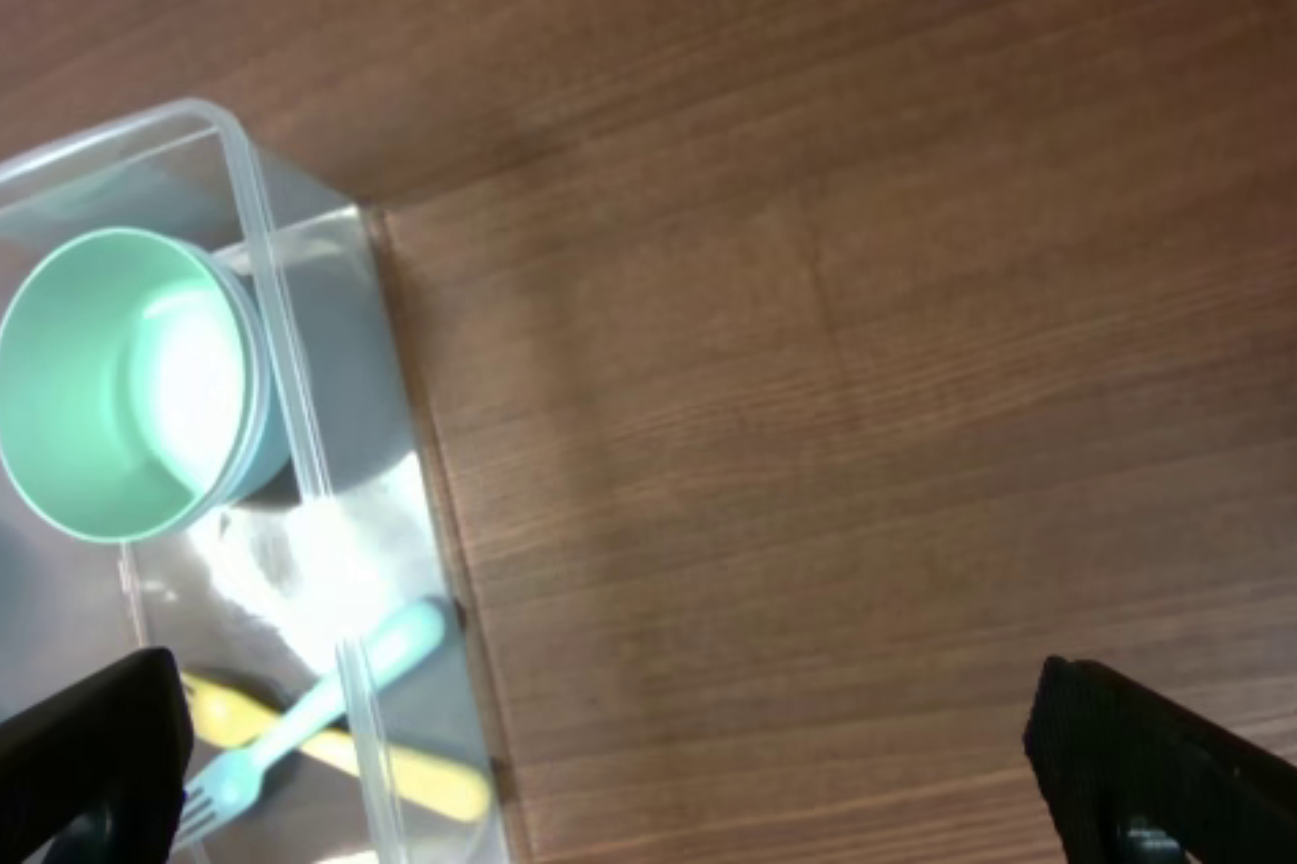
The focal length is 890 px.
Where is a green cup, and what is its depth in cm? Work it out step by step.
Position in the image: (140, 440)
Edge pixels: (90, 232), (164, 531)
Span in the image = sqrt((164 - 90)**2 + (531 - 232)**2) = 308 px
Physical span ~ 11.9 cm
Distance = focal length * physical span / span in the image = 890 * 11.9 / 308 = 34.4 cm
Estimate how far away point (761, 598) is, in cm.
33.2
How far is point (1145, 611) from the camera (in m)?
0.30
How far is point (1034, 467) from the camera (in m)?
0.31
